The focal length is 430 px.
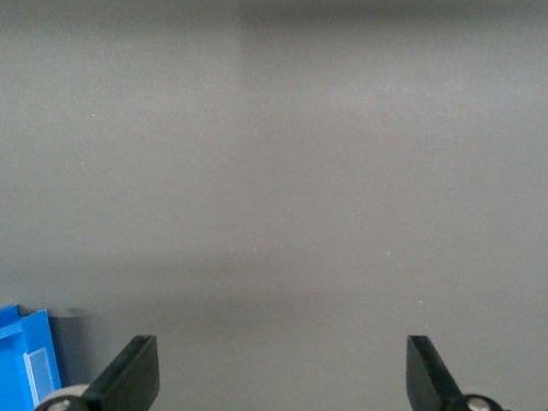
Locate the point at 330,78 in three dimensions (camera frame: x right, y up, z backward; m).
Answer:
(0.076, 0.171, -0.568)

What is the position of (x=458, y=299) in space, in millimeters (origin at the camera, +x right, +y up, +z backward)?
(266, -136, -597)

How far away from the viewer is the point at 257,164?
597mm

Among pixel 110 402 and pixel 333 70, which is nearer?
pixel 110 402

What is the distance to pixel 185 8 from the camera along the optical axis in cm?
57.4

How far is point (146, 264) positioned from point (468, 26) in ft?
1.825

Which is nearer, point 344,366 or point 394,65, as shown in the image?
point 394,65

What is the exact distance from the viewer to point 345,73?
565 millimetres

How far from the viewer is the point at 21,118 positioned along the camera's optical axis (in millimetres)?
623

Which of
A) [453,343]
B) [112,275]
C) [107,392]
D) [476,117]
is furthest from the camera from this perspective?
[112,275]

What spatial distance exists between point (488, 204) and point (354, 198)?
0.612ft

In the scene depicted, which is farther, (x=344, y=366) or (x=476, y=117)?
(x=344, y=366)

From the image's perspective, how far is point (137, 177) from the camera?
24.37 inches

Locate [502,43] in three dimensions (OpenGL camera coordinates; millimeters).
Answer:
(302, 214, -538)

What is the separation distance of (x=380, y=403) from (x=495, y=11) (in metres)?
0.579

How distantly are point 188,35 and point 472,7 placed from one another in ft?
1.245

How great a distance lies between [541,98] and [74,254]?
698 millimetres

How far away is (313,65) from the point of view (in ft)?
1.863

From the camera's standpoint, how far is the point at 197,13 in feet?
1.882

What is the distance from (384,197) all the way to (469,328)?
0.231 m

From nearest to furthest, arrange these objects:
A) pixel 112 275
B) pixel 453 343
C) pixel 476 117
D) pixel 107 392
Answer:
pixel 107 392 < pixel 476 117 < pixel 453 343 < pixel 112 275

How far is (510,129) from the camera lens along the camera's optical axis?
21.78 inches

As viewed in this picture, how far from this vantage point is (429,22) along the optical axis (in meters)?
0.543
